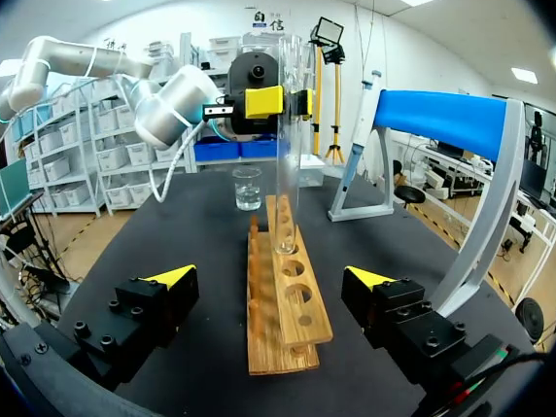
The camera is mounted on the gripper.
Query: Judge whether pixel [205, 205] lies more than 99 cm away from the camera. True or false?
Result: False
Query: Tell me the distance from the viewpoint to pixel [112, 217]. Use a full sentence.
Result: Pixel [112, 217] sits 182.7 cm from the camera.
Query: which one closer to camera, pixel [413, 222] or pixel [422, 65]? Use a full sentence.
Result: Pixel [413, 222] and pixel [422, 65] differ in depth, and the closer of them is pixel [413, 222].
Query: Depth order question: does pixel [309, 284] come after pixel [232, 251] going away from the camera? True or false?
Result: False
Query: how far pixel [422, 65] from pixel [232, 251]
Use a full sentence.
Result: The real-world distance between pixel [422, 65] and pixel [232, 251] is approximately 364.0 cm.
